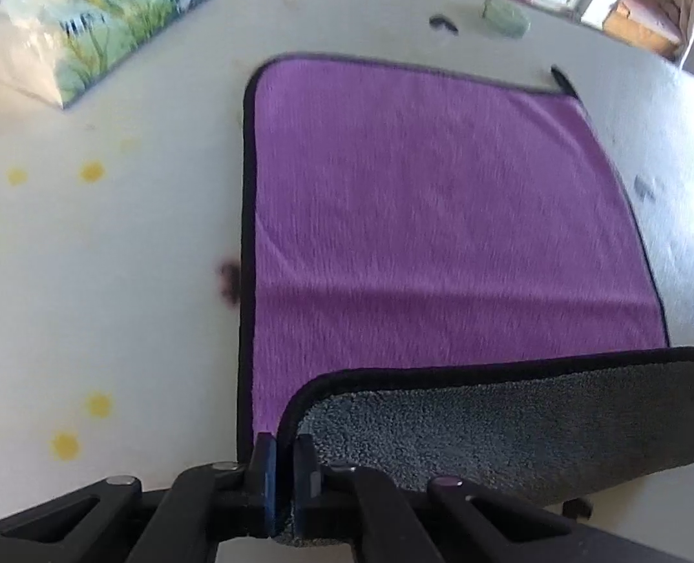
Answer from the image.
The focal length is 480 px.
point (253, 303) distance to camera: 231 millimeters
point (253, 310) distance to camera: 229 millimeters
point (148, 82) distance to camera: 282 millimeters
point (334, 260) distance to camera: 250 millimeters
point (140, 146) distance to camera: 259 millimeters
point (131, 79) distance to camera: 280 millimeters
